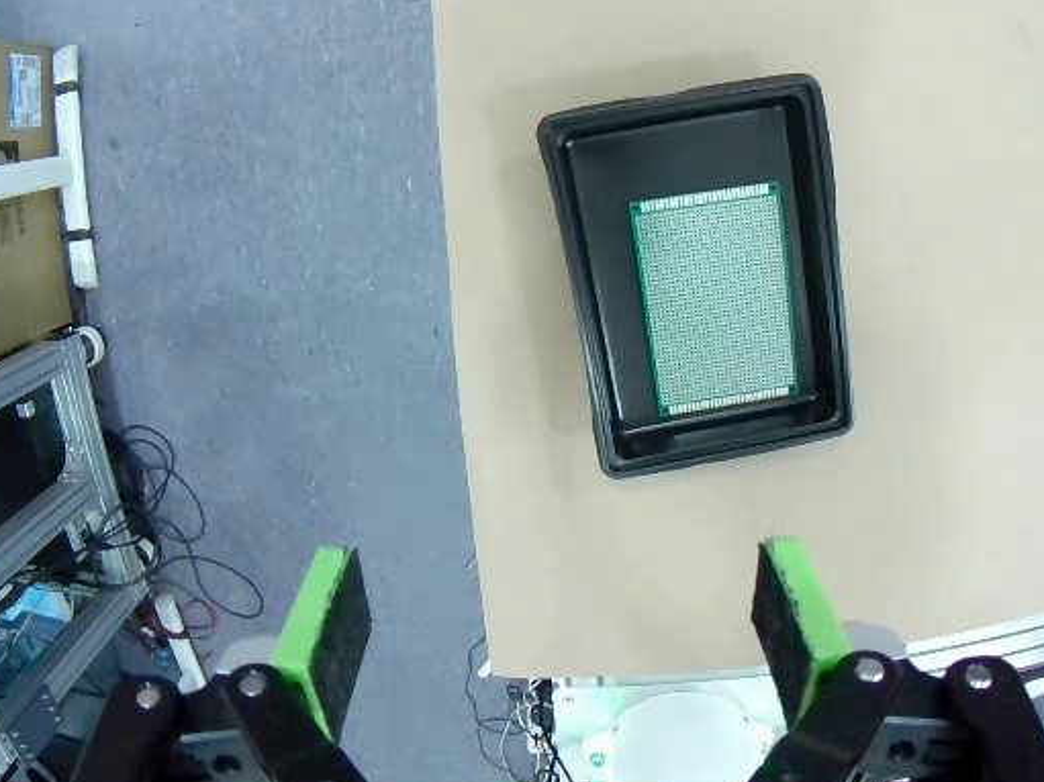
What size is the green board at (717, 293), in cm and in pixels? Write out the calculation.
Actual size ≈ 11.9 cm
Edges: (703, 193), (734, 406)
Size in the image = sqrt((734 - 703)^2 + (406 - 193)^2) = 215 px
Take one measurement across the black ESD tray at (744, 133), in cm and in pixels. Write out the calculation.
Actual size ≈ 13.3 cm
Edges: (575, 297), (836, 250)
Size in the image = sqrt((836 - 575)^2 + (297 - 250)^2) = 265 px
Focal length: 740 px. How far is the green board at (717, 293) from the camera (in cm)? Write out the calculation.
Distance from the camera = focal length * actual size / size in the image = 740 * 11.9 / 215 = 41.0 cm
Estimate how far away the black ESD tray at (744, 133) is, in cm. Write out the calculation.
Distance from the camera = focal length * actual size / size in the image = 740 * 13.3 / 265 = 37.1 cm
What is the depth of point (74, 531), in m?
1.225
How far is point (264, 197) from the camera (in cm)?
126.3
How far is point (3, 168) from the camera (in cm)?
103.1
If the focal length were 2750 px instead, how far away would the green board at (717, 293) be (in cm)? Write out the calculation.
Distance from the camera = focal length * actual size / size in the image = 2750 * 11.9 / 215 = 152.2 cm
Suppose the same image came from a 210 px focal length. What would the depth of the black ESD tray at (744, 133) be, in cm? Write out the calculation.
Distance from the camera = focal length * actual size / size in the image = 210 * 13.3 / 265 = 10.5 cm
